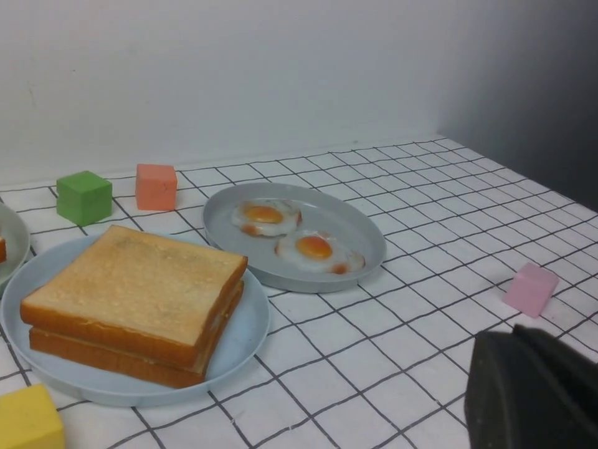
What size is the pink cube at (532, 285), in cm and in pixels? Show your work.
Physical size ≈ 4.8 cm
Endpoints: (519, 311), (542, 267)
Size in pixels = √((542 − 519)² + (311 − 267)²) = 50 px
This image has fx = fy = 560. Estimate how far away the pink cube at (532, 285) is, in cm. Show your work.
Depth = focal length × physical size / size in pixels = 560 × 4.8 / 50 = 53.8 cm
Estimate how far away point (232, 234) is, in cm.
54.8
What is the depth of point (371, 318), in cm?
48.3
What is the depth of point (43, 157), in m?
0.570
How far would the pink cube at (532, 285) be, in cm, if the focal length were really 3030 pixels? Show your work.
Depth = focal length × physical size / size in pixels = 3030 × 4.8 / 50 = 290.9 cm
